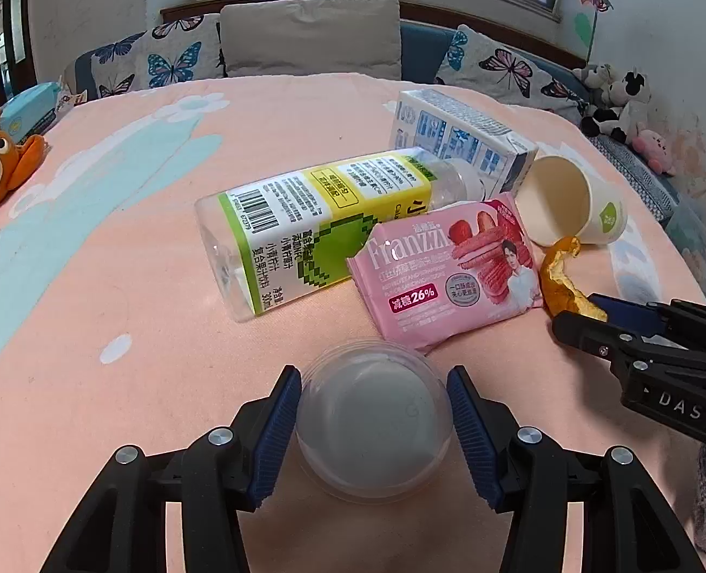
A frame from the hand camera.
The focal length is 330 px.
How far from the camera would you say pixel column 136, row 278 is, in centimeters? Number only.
17

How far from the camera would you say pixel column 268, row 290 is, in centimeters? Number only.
15

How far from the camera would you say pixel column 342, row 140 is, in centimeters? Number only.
29

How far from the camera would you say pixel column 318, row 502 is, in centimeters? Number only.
11

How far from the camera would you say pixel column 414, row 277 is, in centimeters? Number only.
15

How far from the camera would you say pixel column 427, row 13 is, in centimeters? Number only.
103

